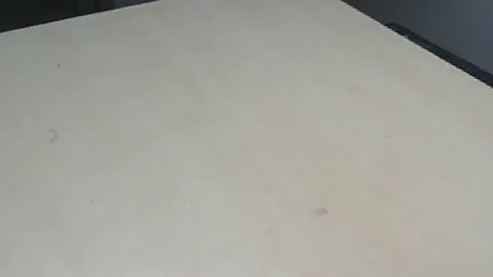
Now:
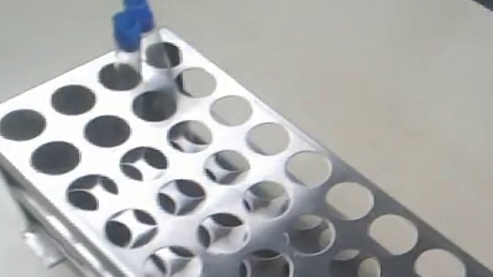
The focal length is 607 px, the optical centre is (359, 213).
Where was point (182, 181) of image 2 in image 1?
out of view
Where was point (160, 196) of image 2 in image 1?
out of view
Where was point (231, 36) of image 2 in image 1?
out of view
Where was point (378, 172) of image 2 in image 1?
out of view
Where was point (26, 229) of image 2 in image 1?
out of view
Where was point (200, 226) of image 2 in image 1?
out of view
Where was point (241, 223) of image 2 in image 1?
out of view
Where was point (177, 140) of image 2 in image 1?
out of view
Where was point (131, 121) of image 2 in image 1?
out of view
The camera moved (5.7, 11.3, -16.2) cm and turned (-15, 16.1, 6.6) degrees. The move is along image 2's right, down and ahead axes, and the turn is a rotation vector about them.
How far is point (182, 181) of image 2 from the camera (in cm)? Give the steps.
Match in image 1: out of view, so can't triangulate
Depth ~ 27.7 cm
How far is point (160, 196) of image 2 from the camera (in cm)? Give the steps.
Match in image 1: out of view, so can't triangulate
Depth ~ 26.9 cm
